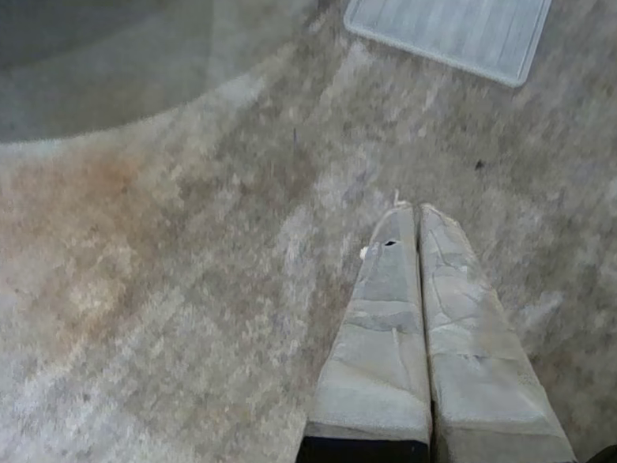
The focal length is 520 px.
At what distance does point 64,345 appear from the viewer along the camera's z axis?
65.5 centimetres

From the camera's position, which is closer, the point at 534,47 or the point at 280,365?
the point at 280,365

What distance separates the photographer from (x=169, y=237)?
0.68 metres

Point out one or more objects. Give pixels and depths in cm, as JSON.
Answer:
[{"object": "flat white ribbed panel", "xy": [452, 16], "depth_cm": 72.8}]

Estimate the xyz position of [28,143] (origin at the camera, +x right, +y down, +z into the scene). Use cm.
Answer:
(-37.0, -11.7, 73.1)

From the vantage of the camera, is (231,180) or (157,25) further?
(157,25)

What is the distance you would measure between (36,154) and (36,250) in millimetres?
133

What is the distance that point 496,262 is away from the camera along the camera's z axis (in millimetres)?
634

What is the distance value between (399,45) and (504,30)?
0.15 m

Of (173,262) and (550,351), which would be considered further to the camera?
(173,262)

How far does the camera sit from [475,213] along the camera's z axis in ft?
2.15

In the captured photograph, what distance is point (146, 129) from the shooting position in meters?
0.72

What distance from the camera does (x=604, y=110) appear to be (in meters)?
0.67

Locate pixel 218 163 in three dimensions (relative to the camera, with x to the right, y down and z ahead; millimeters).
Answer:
(-117, -89, 701)

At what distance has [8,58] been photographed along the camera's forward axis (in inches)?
30.16

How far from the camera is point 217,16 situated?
0.76 meters

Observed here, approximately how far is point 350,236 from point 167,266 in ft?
0.77

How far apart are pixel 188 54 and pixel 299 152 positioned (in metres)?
0.22
